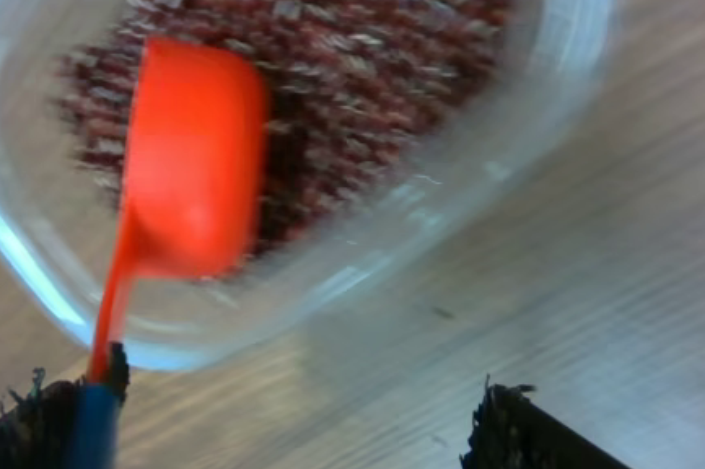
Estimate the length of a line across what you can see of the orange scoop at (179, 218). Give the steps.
Physical size ≈ 3.5 cm
Edges: (121, 209), (253, 231)
Apparent size = √((253 - 121)² + (231 - 209)²) = 134 px
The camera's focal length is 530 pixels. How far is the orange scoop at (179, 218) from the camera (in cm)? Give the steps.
Distance from the camera = focal length · physical size / apparent size = 530 · 3.5 / 134 = 13.8 cm
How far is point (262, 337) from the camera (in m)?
0.216
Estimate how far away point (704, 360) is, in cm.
17.6
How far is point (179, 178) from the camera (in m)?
0.134
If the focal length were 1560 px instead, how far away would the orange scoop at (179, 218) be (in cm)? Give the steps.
Distance from the camera = focal length · physical size / apparent size = 1560 · 3.5 / 134 = 40.7 cm
